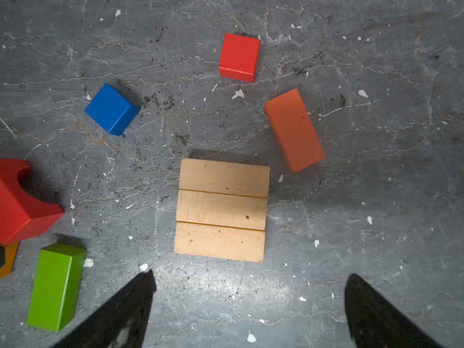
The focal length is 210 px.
If this image were shown on a transparent display and viewed from its back, is the red cube located at <240, 52> to the right or left of the blue cube located at <111, 111>? Answer: Left
Suppose a haze effect is added that grows stronger toward the top of the picture; which of the red cube located at <240, 52> or the blue cube located at <111, 111> looks hazier? Answer: The red cube
An arrow in the image starts at the red cube located at <240, 52> and ends at the blue cube located at <111, 111>. Ignoring vertical movement, which way does it point, left or right? Answer: Left
